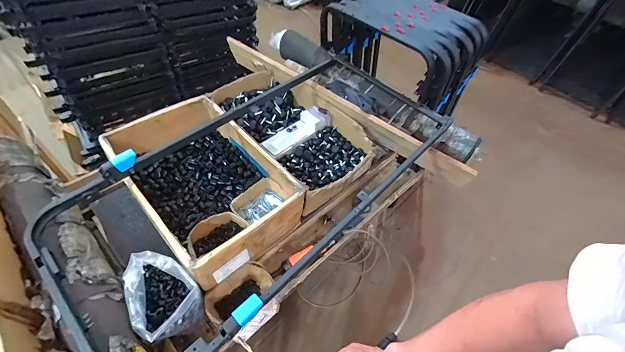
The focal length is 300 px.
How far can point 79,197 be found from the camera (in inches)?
26.97

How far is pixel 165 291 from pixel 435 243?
1449 mm

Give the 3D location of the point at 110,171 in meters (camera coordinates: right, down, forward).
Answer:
(-0.487, -0.010, 0.723)

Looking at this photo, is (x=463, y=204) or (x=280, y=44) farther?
(x=463, y=204)

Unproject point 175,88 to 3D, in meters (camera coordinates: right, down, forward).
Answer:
(-0.731, -0.467, 1.605)

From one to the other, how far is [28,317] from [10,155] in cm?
45.9

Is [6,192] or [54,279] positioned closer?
[54,279]

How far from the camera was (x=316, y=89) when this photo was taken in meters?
1.105

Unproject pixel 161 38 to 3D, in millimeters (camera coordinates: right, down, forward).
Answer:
(-722, -662, 1440)

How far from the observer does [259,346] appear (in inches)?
48.97

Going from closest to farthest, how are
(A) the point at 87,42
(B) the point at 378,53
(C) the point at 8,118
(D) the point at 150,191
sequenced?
(D) the point at 150,191 < (C) the point at 8,118 < (A) the point at 87,42 < (B) the point at 378,53

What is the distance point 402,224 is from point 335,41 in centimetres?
102.9

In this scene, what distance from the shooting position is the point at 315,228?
97.4 centimetres

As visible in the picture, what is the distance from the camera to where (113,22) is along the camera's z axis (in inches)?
51.71

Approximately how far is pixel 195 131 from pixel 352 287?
1.076 meters

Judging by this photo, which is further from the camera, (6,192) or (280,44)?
(280,44)

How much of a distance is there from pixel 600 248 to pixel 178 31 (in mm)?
2269

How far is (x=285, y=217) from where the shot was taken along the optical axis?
0.808m

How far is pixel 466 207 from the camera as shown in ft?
5.596

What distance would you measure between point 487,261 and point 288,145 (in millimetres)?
1334

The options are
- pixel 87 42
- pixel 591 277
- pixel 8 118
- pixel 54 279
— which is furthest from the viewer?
pixel 87 42

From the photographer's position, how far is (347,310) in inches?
55.94

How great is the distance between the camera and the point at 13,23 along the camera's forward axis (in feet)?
3.708
